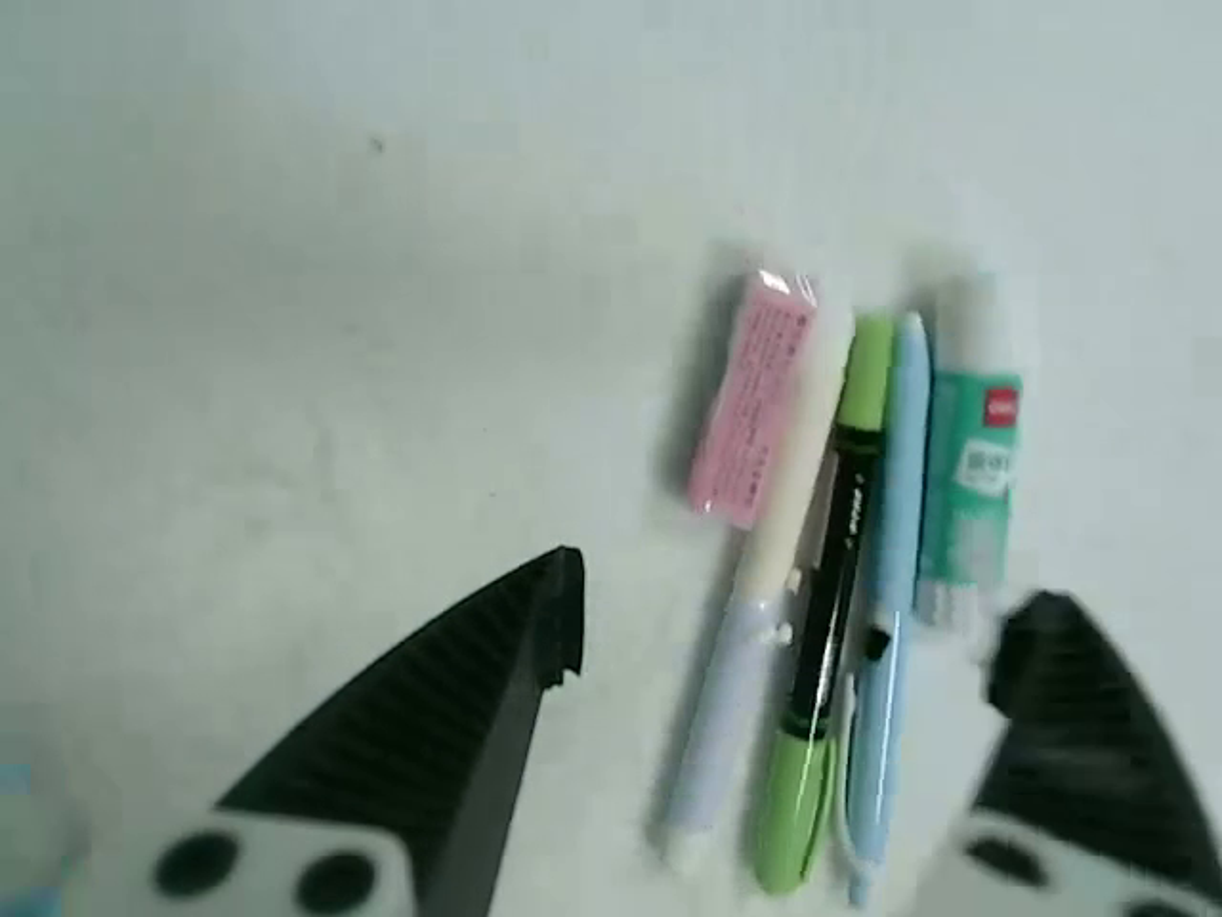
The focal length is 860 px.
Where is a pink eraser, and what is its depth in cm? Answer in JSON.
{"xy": [749, 400], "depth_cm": 21.7}
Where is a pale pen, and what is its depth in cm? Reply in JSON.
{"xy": [736, 709], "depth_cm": 22.7}
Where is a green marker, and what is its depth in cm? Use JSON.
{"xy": [831, 612], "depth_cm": 22.4}
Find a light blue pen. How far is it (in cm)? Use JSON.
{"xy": [883, 612], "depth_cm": 22.5}
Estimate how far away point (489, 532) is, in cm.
22.3
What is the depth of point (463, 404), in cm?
22.0
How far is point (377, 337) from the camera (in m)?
0.217
